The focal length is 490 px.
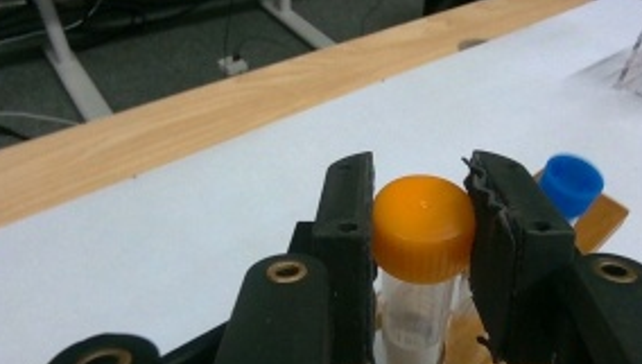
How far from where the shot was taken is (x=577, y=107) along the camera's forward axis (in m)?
0.38

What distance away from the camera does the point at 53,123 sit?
4.496 ft

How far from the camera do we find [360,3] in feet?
6.61

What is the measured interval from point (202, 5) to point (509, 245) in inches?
80.05

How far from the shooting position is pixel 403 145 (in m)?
0.33

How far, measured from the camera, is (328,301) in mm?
66

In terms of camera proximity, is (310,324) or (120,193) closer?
(310,324)

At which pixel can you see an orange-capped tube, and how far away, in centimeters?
(419, 258), 8.2 centimeters

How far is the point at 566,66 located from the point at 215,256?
0.35 metres

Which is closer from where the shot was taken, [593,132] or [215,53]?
[593,132]

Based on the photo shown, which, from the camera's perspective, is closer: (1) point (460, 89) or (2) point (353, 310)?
(2) point (353, 310)

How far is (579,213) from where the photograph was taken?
0.13 metres

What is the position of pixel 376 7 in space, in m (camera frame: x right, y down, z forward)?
(0.228, -0.710, 1.985)

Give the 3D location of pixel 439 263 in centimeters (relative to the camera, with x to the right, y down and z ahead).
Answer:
(2.1, 1.4, 8.3)

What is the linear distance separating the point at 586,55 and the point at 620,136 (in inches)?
5.15

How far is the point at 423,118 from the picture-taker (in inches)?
14.09

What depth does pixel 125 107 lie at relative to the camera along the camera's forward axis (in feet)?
4.70

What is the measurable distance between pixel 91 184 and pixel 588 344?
0.32 metres
